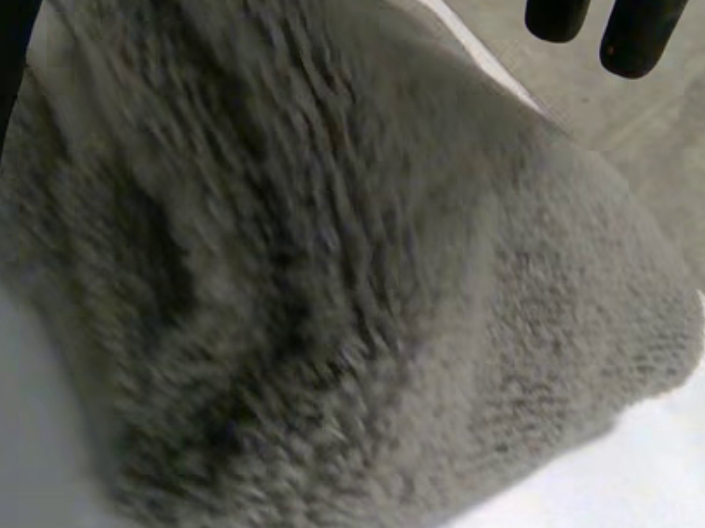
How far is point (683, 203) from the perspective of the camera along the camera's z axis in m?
0.620

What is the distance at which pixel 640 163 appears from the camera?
638mm

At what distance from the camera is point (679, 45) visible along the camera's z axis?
0.614m

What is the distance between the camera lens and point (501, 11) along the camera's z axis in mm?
708

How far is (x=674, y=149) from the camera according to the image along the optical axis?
621 mm

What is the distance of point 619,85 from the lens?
0.646m

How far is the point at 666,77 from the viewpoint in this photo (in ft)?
2.040

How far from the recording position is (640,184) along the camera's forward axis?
63.9 cm

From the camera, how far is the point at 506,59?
70.7cm
